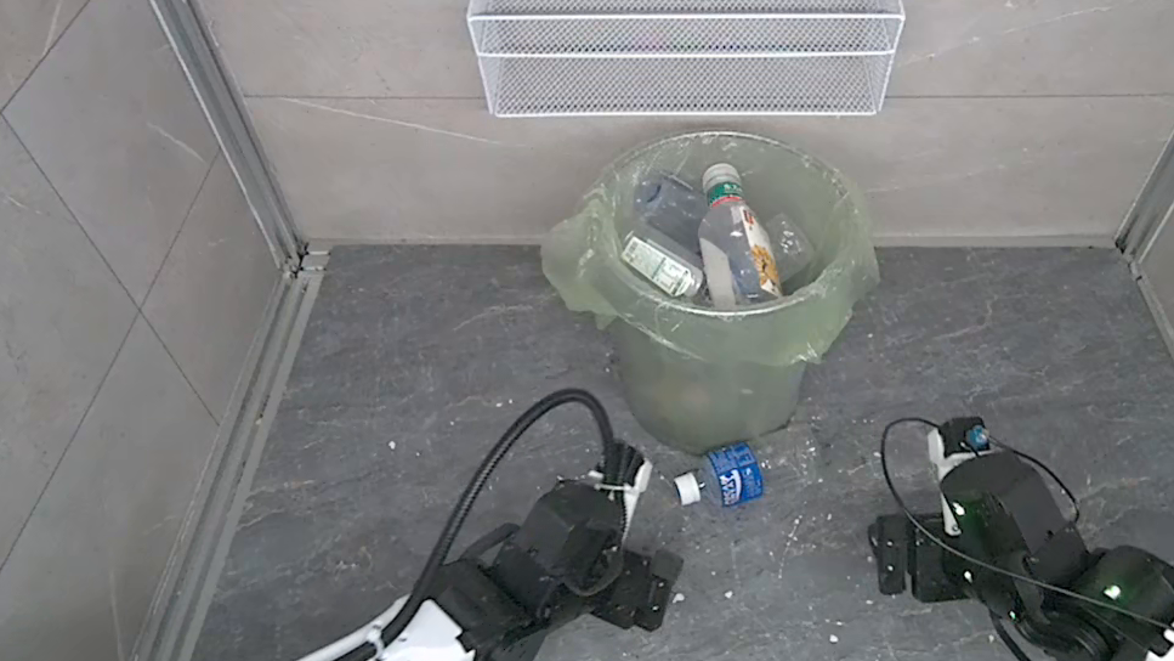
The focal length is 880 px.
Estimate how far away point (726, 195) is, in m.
0.927
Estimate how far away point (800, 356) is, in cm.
88.2
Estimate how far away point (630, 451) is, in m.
0.748
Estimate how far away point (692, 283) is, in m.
0.904
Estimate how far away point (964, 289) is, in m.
1.188
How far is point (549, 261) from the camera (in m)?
0.907
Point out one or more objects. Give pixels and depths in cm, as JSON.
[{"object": "Pocari bottle near bin", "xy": [736, 475], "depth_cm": 93.8}]
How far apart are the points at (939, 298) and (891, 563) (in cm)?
52.8
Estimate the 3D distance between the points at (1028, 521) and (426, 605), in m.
0.408
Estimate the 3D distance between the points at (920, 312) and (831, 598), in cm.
42.0
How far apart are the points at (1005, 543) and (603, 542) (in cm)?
28.8
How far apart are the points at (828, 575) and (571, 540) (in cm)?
39.0
